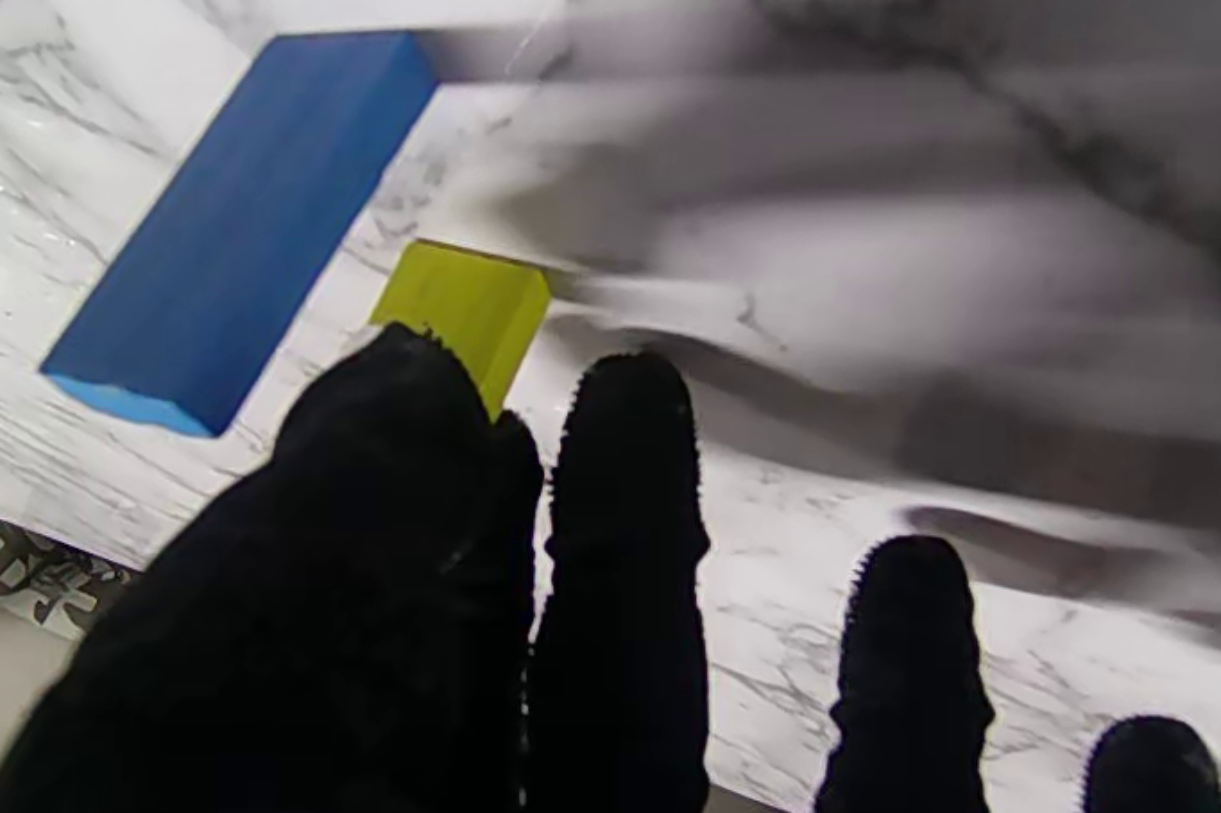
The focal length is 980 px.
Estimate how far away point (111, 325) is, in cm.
8.7
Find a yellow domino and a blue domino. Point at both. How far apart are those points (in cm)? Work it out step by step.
Yellow domino: at (464, 296), depth ≈ 12.3 cm
Blue domino: at (185, 314), depth ≈ 8.5 cm
Offset in the image plane ≈ 2.1 cm
Depth offset = 12.3 − 8.5 = 3.8 cm
Straight-line distance = √(offset in the image plane² + depth offset²) = √(2.1² + 3.8²) = 4.3 cm
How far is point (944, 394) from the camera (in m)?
0.114
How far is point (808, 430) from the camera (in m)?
0.134
